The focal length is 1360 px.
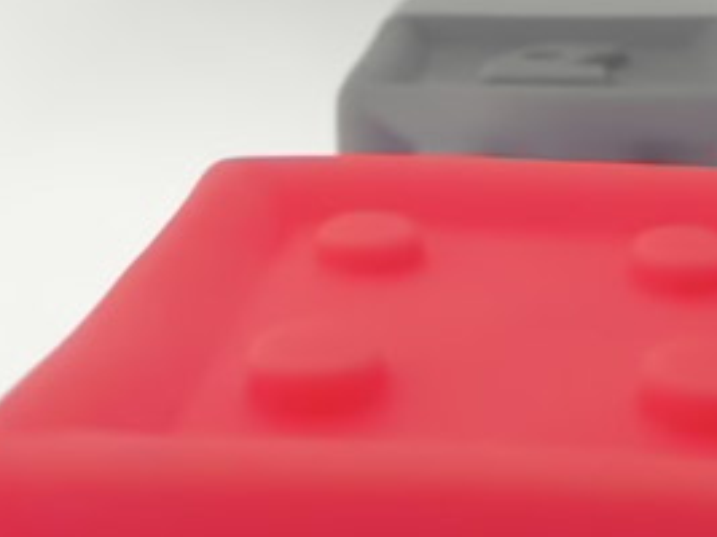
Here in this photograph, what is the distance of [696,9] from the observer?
7.94 inches

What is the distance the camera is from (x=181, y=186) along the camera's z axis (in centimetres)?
22.3

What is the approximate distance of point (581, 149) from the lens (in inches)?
6.33

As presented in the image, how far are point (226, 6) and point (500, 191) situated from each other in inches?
4.76

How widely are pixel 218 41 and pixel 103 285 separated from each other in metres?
0.046

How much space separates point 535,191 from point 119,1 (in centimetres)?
12.9

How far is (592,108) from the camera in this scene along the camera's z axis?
15.9 centimetres

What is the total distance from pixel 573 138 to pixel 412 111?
0.020m

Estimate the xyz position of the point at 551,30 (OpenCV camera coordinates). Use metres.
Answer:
(0.029, -0.036, 0.202)

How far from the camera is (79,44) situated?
8.55 inches

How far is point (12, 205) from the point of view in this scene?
0.228 m

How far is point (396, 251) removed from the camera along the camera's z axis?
91mm

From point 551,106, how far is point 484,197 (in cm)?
6.3

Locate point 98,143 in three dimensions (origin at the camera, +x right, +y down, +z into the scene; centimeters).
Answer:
(-4.1, -2.0, 22.3)

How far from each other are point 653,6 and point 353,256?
127mm

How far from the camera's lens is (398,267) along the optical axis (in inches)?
3.59

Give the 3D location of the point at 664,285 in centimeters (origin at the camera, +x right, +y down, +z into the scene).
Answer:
(2.0, 0.1, 8.7)

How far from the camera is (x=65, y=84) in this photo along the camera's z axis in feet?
0.721
